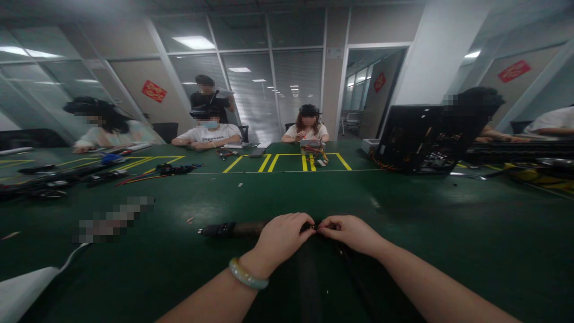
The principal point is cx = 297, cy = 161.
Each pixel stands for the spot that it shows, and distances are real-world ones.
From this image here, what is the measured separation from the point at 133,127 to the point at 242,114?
10.524 feet

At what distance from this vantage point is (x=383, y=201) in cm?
43.9

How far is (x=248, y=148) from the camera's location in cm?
104.6

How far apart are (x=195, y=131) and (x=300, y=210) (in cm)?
140.8

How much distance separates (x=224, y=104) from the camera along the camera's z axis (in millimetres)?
2061

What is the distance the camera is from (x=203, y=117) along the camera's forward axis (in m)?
1.25

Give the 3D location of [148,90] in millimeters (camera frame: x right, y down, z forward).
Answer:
(-2878, -1811, 2683)

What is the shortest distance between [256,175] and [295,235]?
0.41 m

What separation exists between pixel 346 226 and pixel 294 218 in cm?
11.2

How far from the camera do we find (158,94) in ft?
9.02

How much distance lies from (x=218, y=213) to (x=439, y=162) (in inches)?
34.29

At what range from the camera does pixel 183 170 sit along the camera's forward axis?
69.5 centimetres

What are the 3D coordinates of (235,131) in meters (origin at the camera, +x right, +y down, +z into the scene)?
(-0.562, -0.353, 1.256)

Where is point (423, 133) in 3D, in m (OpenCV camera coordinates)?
(0.478, -0.135, 0.524)

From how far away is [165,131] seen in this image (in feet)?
5.32

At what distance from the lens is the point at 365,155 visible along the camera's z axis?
2.651 feet

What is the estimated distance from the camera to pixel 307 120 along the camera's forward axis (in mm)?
1265
